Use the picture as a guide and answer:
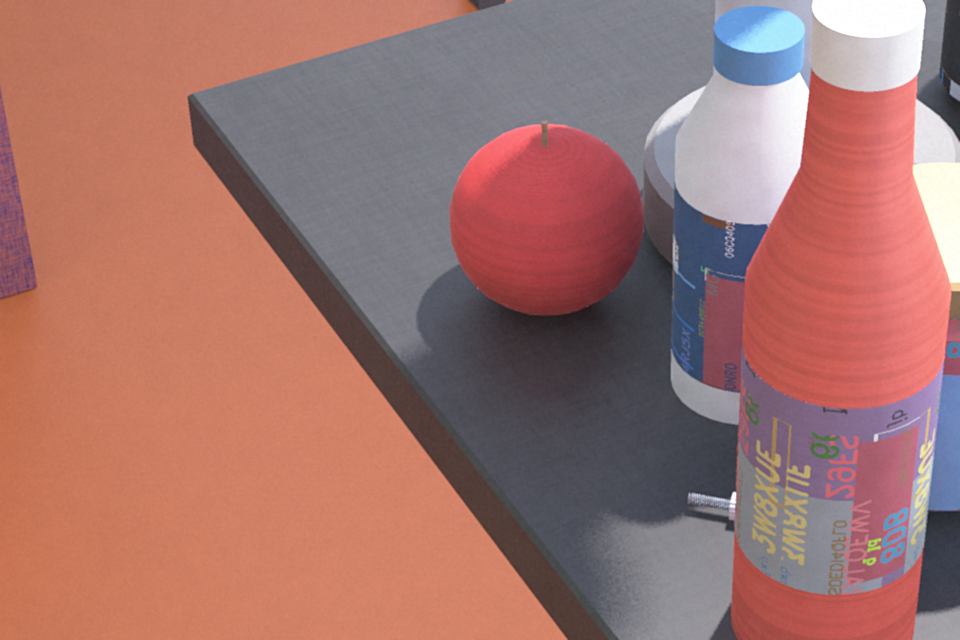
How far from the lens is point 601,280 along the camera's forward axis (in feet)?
2.91

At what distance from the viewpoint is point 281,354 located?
220.1cm

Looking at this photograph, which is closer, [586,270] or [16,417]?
[586,270]

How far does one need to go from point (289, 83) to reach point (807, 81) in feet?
0.89

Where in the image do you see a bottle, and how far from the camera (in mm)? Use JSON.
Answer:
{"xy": [731, 195], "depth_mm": 801}

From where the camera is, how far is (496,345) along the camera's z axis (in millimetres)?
903

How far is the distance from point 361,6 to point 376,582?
0.93 m

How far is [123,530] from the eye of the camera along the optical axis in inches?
79.50

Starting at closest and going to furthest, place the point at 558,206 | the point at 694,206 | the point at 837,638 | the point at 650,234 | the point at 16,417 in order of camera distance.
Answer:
1. the point at 837,638
2. the point at 694,206
3. the point at 558,206
4. the point at 650,234
5. the point at 16,417

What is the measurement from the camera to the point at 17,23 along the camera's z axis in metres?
2.69

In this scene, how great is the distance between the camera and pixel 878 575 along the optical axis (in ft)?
2.40

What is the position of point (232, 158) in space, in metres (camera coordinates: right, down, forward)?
(-0.106, -0.069, 1.017)

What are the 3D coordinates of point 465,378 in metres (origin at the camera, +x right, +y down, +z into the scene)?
(-0.005, 0.022, 0.888)

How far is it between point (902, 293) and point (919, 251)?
0.01 meters

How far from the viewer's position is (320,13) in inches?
105.77

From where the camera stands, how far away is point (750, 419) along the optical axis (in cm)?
71.7

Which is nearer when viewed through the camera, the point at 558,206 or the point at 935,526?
the point at 935,526

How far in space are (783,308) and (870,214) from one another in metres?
0.04
